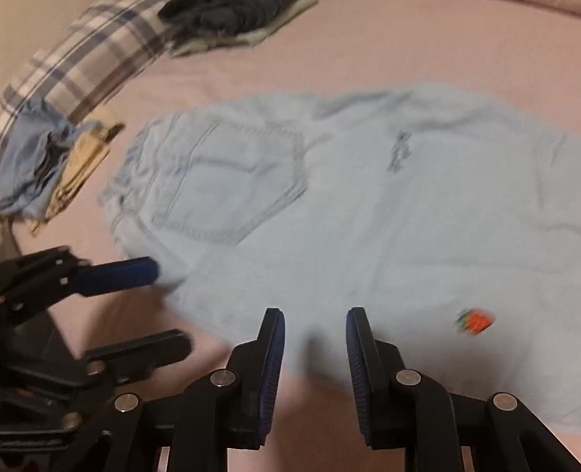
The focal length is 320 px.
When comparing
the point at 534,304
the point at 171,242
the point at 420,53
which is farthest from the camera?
the point at 420,53

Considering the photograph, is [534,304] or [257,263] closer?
[534,304]

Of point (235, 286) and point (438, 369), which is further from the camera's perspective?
point (235, 286)

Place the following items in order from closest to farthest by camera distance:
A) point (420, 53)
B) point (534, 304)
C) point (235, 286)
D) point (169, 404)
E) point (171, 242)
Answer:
point (169, 404)
point (534, 304)
point (235, 286)
point (171, 242)
point (420, 53)

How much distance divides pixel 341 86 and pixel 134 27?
49.4 centimetres

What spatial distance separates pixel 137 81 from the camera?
0.489 metres

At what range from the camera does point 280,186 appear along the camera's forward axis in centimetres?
19.9

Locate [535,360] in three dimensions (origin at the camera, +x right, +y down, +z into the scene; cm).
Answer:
(10.0, 5.3, 9.8)

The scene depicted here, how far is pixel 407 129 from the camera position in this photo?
0.192 meters

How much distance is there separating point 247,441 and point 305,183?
153mm

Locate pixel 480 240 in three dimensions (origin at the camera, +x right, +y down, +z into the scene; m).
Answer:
(0.091, 0.002, 0.136)

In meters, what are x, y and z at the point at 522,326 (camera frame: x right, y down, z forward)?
(0.098, 0.039, 0.108)

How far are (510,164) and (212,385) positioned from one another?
180 mm

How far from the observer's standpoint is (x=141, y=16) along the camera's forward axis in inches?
18.77

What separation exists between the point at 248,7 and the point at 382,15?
17.5 cm

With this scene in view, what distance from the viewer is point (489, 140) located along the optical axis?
162 millimetres

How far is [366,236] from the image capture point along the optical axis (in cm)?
16.1

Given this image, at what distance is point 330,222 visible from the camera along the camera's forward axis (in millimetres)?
174

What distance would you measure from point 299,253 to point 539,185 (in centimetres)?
13.9

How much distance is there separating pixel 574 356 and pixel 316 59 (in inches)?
13.10

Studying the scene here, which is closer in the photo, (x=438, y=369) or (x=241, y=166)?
(x=438, y=369)

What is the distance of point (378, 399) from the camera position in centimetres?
7.0

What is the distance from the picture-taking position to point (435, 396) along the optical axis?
0.214 feet
